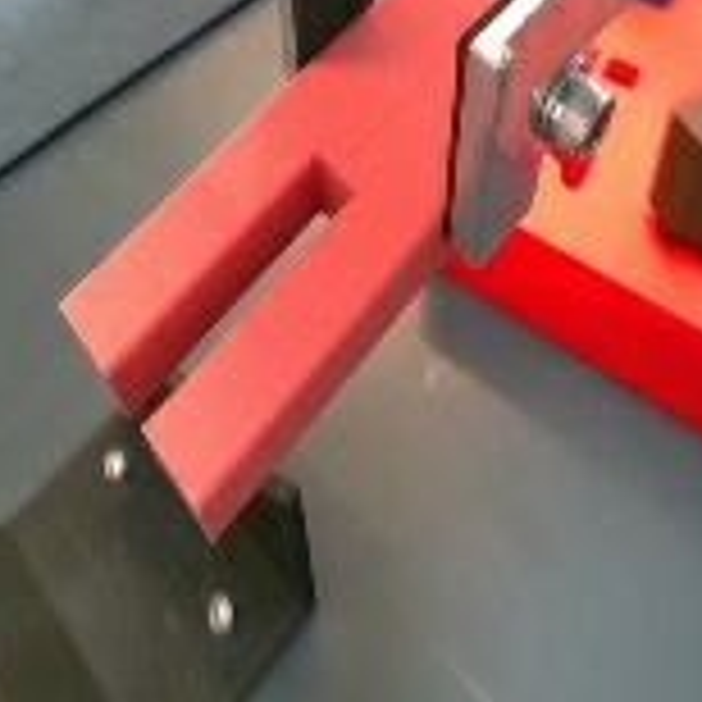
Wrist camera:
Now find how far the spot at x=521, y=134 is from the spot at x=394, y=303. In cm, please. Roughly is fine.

4

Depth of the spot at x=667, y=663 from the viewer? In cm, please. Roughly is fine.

29

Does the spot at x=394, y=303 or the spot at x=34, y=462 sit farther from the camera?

spot at x=34, y=462

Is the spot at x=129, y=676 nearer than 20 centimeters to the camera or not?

No.

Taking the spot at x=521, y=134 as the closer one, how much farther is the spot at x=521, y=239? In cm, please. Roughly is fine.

22

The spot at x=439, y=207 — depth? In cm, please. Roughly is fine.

14

